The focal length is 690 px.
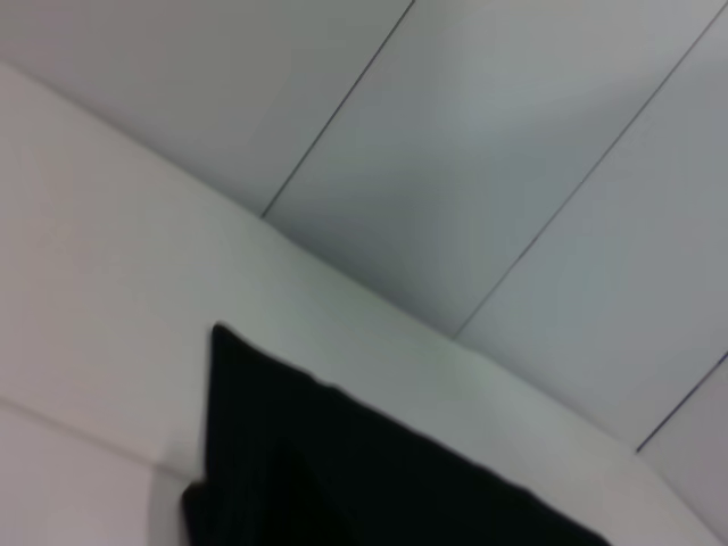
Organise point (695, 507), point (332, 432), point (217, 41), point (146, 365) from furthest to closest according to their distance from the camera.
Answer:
1. point (695, 507)
2. point (217, 41)
3. point (332, 432)
4. point (146, 365)

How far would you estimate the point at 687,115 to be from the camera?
0.988 m

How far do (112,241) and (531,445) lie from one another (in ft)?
1.730

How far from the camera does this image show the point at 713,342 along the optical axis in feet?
3.679

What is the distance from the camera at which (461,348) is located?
1012 millimetres

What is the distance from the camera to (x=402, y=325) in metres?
0.905

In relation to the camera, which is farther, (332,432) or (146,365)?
(332,432)

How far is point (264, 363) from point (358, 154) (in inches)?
18.22

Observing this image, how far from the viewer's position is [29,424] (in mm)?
317

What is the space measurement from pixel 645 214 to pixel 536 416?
1.141 feet

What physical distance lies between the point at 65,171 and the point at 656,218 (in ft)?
2.684

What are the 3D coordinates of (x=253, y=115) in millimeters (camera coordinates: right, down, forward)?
(-130, -204, 876)

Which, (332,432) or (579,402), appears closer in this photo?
(332,432)

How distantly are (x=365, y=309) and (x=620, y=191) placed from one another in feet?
1.427

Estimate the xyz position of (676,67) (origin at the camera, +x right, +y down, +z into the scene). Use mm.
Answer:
(440, -288, 962)

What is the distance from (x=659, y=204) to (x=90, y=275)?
2.762ft

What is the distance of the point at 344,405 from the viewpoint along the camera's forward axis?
558mm

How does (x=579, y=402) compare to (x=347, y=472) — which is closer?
(x=347, y=472)

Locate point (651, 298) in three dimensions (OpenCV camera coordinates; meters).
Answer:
(0.458, 0.034, 1.084)

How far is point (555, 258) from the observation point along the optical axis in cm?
103.7

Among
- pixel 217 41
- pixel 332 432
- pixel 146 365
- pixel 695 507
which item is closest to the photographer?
pixel 146 365

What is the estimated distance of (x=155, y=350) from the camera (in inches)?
17.56

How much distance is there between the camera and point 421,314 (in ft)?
3.390
